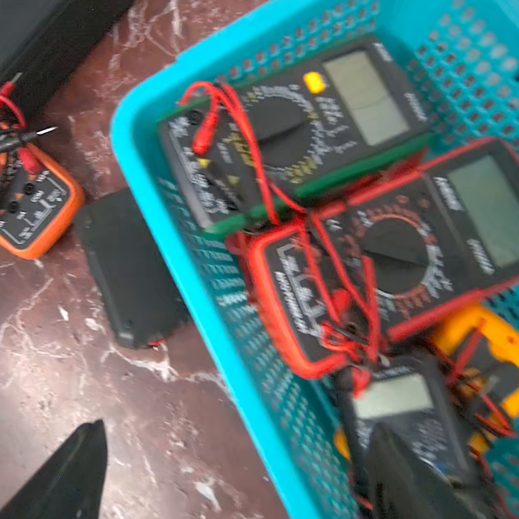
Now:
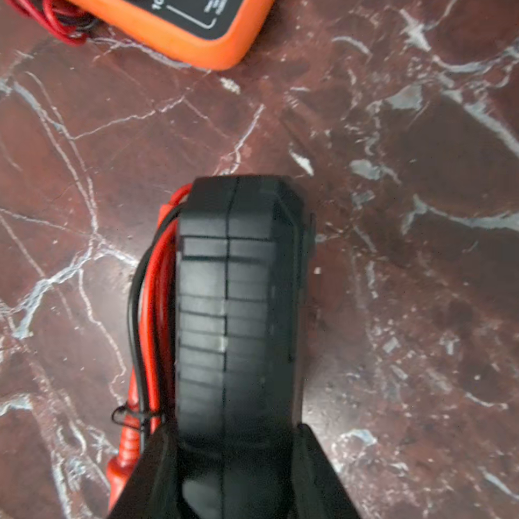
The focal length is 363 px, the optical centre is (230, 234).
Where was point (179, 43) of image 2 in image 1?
[4, 246]
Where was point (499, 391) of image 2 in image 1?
[129, 457]
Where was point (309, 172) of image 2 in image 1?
[65, 319]
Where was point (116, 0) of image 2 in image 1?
out of view
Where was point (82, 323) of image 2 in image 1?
out of view
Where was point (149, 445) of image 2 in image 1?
on the gripper
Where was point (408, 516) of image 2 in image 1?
out of view
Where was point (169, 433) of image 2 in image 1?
on the gripper
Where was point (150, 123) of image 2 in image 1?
out of view
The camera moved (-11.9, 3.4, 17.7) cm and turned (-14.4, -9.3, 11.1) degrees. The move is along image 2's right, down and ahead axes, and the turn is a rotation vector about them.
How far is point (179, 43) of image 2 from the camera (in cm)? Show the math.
Same point in image 1: (4, 246)
Lens distortion: small, but non-square pixels can throw off triangulation
Depth by eye ~ 14.8 cm
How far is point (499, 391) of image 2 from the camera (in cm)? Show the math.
Same point in image 1: (129, 457)
Lens distortion: small, but non-square pixels can throw off triangulation
Depth by eye ~ 15.4 cm
